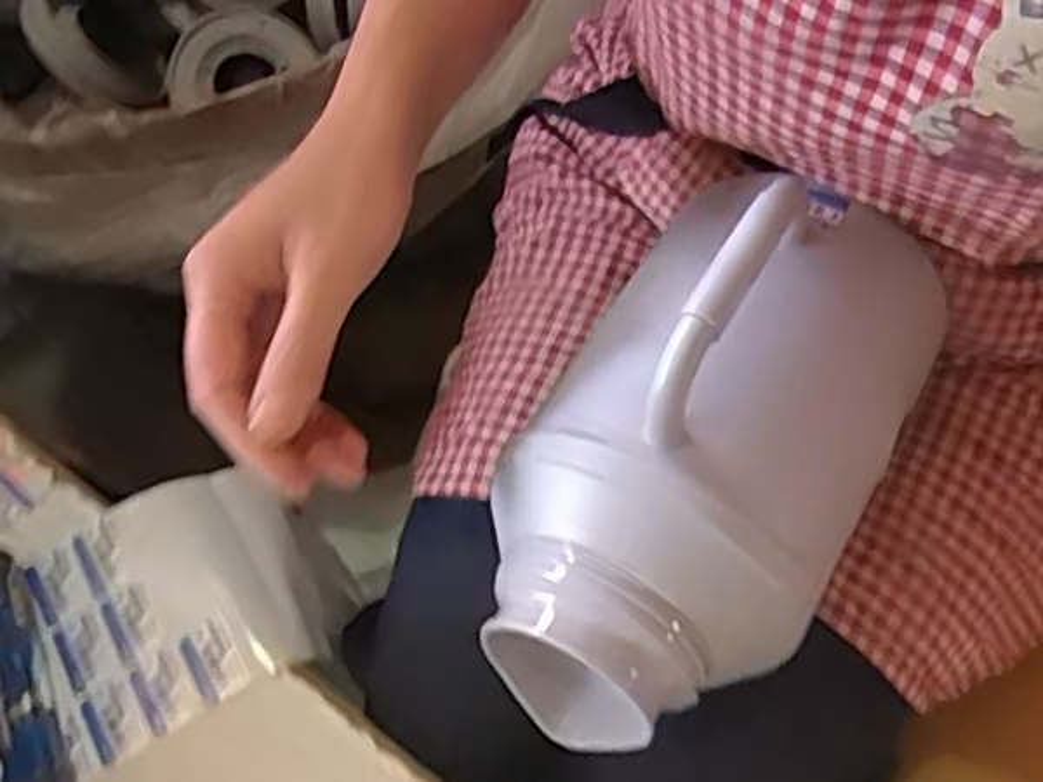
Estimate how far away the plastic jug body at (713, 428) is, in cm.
37.6
